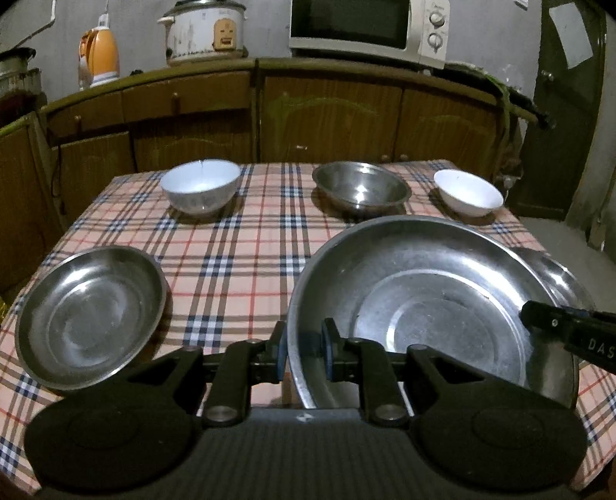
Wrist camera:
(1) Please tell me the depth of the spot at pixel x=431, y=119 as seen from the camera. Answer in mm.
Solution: 675
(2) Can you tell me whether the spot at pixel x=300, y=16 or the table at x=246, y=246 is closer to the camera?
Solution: table at x=246, y=246
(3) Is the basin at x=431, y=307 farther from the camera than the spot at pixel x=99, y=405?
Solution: yes
